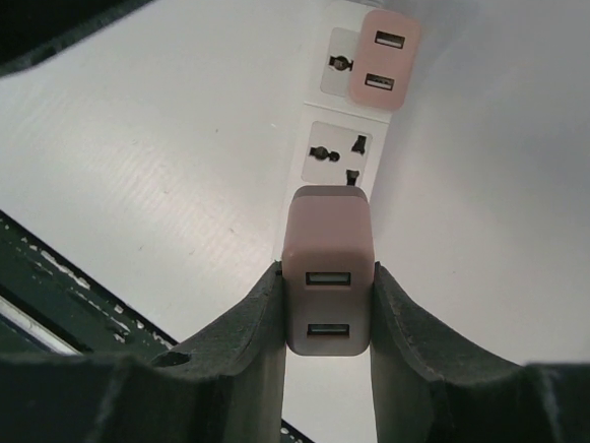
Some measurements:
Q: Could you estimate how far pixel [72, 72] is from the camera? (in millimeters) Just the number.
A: 278
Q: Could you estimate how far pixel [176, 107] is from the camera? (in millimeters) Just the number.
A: 276
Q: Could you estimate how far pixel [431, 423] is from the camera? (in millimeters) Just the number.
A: 53
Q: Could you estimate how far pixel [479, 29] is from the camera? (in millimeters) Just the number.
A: 245
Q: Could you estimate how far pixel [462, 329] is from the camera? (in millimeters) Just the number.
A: 292
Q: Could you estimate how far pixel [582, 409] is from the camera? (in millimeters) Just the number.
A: 30
